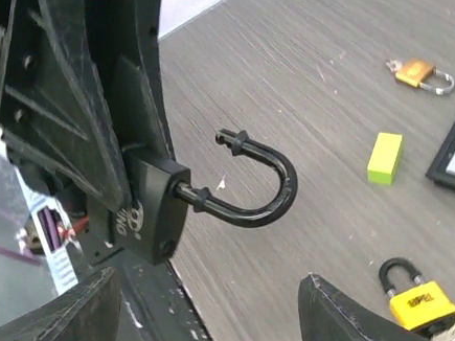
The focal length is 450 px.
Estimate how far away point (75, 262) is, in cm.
54.3
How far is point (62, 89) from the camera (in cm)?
21.3
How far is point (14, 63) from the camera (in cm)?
20.5
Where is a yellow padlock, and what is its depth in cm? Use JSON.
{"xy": [425, 311], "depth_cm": 38.2}
